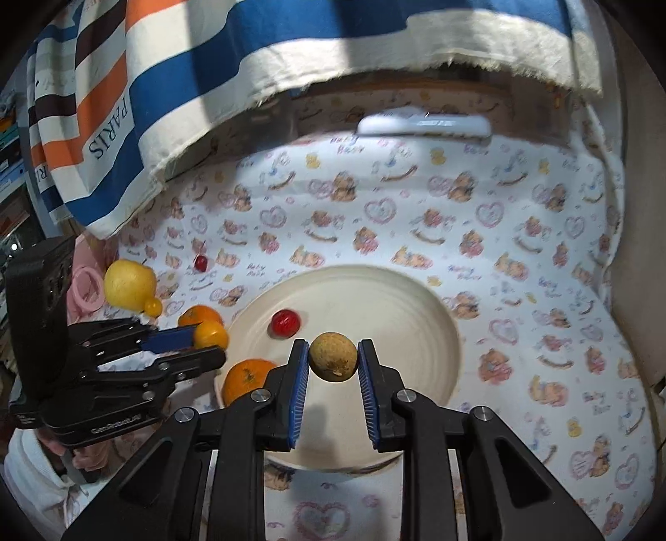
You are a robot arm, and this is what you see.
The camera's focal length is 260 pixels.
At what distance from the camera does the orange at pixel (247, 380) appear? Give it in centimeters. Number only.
15.2

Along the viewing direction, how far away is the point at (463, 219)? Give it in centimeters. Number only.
26.1

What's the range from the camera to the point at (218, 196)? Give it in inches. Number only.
12.0

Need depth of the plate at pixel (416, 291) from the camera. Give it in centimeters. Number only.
22.3

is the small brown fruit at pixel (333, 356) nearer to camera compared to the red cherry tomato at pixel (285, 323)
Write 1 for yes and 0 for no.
1

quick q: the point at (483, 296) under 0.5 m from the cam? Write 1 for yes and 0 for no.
1

